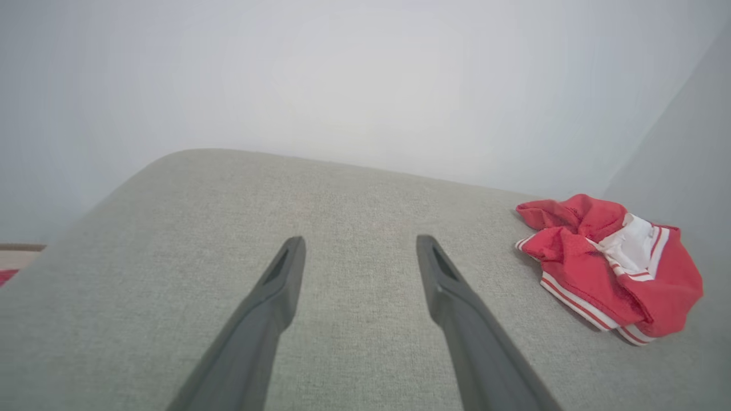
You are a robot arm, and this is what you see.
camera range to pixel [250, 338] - 0.067 m
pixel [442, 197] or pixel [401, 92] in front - pixel [442, 197]
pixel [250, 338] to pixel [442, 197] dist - 0.393 m
